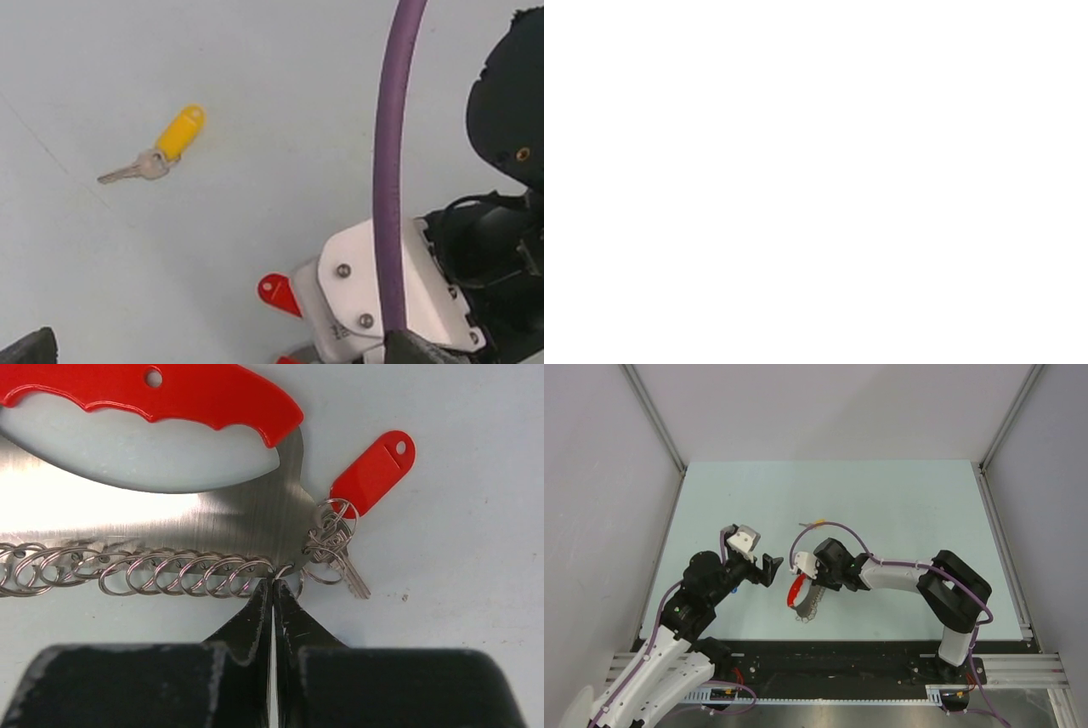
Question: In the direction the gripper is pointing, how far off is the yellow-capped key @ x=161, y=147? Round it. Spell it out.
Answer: eleven inches

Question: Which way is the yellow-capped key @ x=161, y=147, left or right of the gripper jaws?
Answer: left

